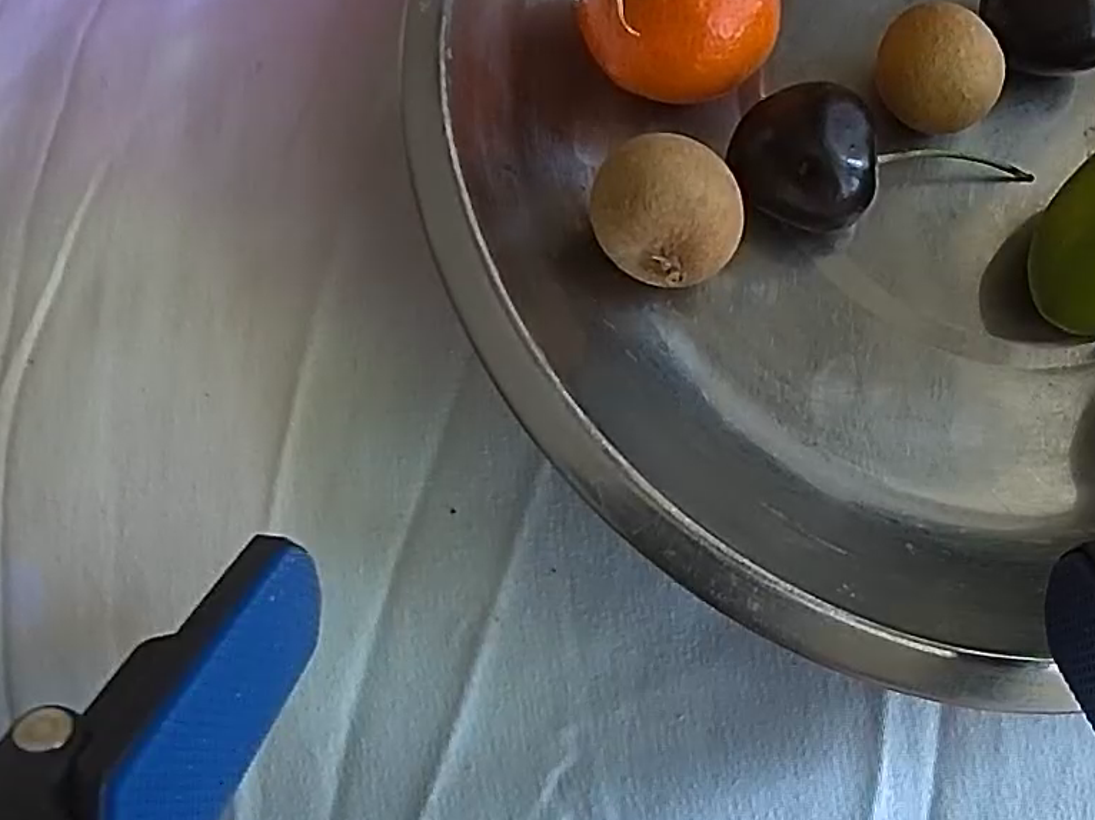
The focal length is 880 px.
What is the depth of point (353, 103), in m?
0.186
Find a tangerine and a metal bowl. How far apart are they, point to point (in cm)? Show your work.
Tangerine: at (678, 3), depth ≈ 16.0 cm
Metal bowl: at (854, 442), depth ≈ 16.8 cm
Difference across the image ≈ 9.1 cm
Depth difference = 16.8 - 16.0 = 0.8 cm
Straight-line distance = √(difference across the image² + depth difference²) = √(9.1² + 0.8²) = 9.1 cm
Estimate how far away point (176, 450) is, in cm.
15.8
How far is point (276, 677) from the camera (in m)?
0.091
